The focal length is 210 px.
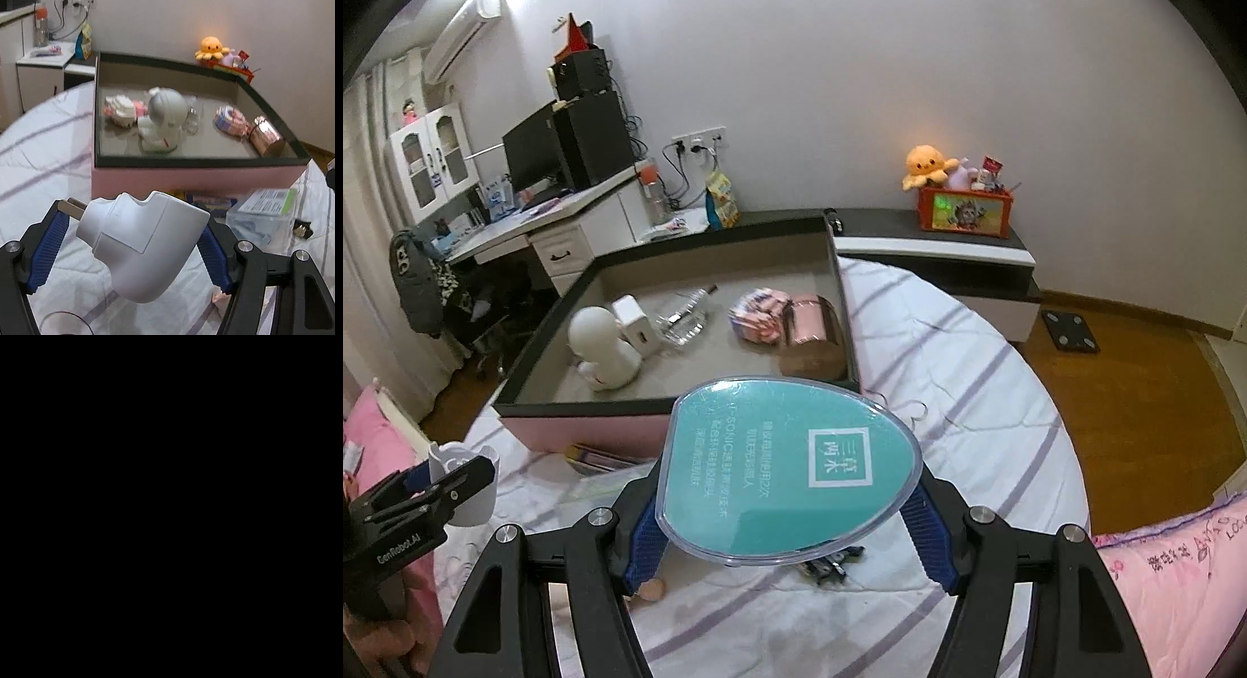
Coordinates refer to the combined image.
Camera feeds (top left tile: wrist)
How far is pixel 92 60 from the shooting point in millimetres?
1092

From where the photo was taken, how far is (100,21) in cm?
106.5

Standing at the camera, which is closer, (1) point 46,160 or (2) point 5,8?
(1) point 46,160

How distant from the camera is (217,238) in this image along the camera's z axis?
88 millimetres

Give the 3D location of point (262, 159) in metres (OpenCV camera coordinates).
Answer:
(0.104, -0.007, 0.214)

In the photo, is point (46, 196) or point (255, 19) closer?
point (46, 196)

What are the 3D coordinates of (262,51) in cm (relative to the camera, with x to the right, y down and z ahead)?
(73.7, -80.0, 127.3)

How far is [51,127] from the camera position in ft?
0.76

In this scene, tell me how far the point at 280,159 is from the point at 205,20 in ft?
4.21

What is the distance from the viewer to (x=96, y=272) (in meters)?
0.15

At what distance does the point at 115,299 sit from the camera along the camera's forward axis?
13.7 cm

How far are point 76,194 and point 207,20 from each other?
1.38 meters

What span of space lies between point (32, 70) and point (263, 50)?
153.1cm

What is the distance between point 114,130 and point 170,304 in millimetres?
203

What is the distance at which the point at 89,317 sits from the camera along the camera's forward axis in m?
0.12

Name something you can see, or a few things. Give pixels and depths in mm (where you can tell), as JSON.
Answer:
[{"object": "striped white bedsheet", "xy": [21, 169], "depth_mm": 180}, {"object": "striped packet", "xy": [230, 119], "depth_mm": 311}, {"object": "white plug adapter", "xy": [142, 249], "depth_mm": 76}, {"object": "clear plastic package", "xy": [263, 215]}, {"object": "copper-coloured tin", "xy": [268, 135], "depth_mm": 287}]

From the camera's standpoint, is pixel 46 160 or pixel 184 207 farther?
pixel 46 160

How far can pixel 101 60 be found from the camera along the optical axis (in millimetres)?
299
